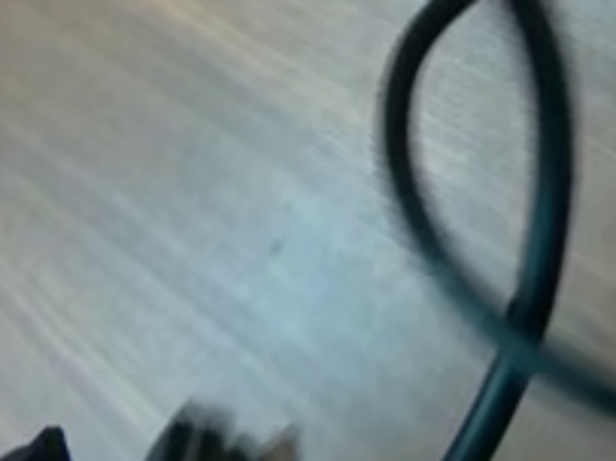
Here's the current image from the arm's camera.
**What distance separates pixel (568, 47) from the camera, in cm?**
22.2 centimeters

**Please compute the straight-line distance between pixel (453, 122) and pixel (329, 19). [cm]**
4.9 centimeters

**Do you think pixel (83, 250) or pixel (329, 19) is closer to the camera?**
pixel (329, 19)

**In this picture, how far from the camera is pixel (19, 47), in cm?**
38.2 centimeters

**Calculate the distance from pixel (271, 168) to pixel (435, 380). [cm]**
8.0 centimeters

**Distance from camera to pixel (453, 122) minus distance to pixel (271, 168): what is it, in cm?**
-5.1 centimeters

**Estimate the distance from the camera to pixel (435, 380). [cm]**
27.4 centimeters

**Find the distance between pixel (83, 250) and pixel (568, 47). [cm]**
21.8 centimeters

